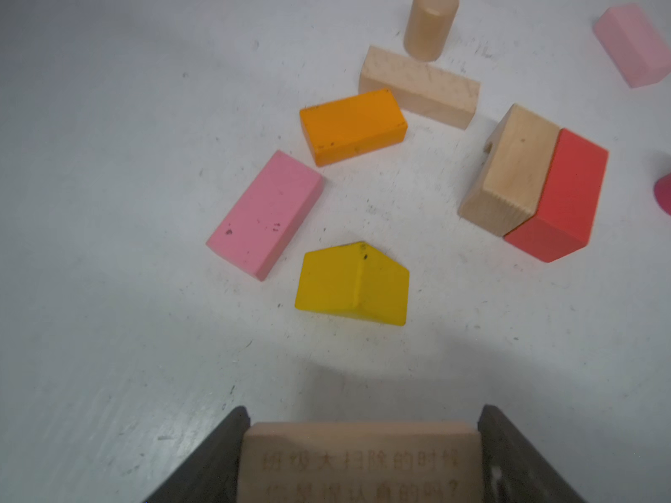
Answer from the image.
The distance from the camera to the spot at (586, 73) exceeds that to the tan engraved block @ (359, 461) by 5 inches.
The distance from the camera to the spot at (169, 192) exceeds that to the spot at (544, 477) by 4 inches.
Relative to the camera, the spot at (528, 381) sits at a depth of 5 inches.
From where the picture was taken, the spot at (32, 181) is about 6 inches away.
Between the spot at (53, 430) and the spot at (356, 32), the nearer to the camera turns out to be the spot at (53, 430).
